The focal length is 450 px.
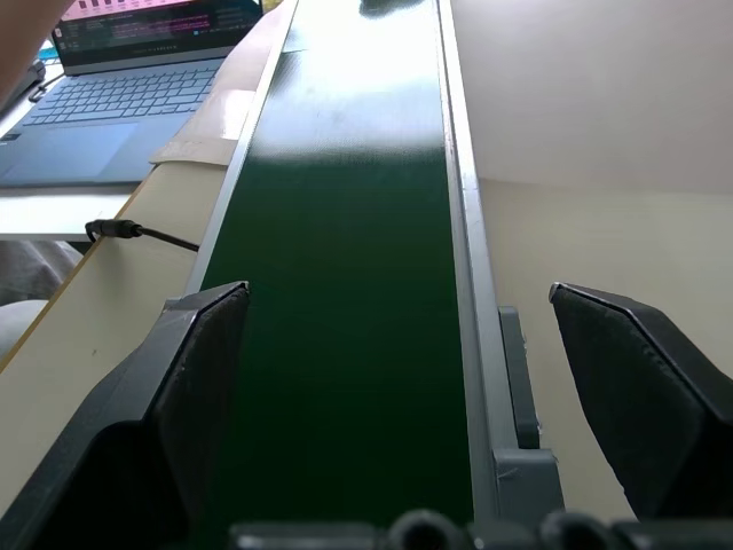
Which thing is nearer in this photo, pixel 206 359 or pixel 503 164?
pixel 206 359

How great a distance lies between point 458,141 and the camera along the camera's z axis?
0.188 metres

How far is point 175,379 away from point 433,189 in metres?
0.128

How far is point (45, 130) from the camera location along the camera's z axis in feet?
1.701

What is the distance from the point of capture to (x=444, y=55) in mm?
235

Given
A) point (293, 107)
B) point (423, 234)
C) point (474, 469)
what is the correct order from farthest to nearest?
1. point (293, 107)
2. point (423, 234)
3. point (474, 469)

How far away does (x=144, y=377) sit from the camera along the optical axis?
6.3 cm

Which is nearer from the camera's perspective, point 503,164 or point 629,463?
point 629,463

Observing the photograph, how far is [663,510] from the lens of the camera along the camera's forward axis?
67mm

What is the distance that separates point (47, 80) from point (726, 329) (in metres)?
0.812

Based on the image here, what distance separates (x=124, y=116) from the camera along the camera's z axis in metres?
0.495

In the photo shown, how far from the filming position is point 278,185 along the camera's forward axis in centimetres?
18.6

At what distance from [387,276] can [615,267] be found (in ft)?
0.326

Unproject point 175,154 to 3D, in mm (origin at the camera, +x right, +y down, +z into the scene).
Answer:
(-119, -78, 282)

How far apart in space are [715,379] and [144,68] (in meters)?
0.671

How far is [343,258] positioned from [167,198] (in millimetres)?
154

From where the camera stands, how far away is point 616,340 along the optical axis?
0.258 feet

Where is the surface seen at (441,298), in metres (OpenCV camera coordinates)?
(0.024, 0.007, 0.142)

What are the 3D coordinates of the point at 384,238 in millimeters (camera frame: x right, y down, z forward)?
(7, -14, 160)

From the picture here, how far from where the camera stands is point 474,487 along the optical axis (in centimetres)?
11.0

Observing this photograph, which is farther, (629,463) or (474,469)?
(474,469)

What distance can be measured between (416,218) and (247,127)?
4.05 inches

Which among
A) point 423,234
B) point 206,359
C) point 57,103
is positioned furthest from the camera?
point 57,103
